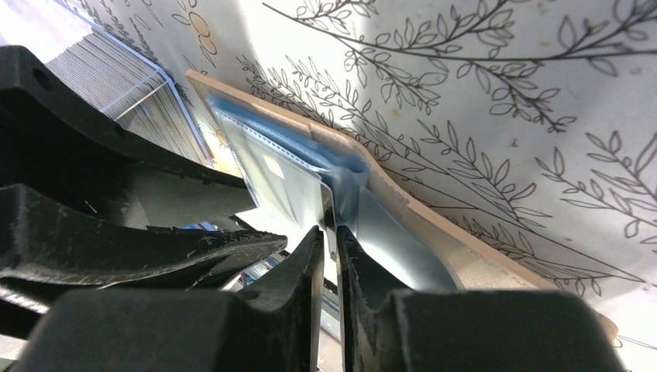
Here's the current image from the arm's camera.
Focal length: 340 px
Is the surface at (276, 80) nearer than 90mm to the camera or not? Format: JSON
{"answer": false}

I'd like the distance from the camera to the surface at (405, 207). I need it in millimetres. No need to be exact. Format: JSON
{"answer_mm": 105}

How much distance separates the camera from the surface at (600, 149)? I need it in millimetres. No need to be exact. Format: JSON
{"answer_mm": 62}

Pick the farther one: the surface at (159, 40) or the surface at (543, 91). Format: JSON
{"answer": "surface at (159, 40)"}

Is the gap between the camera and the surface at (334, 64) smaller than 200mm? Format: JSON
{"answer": true}

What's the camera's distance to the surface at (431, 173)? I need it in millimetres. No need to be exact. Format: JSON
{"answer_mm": 98}

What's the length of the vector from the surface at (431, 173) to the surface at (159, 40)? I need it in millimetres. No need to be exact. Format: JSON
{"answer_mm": 132}

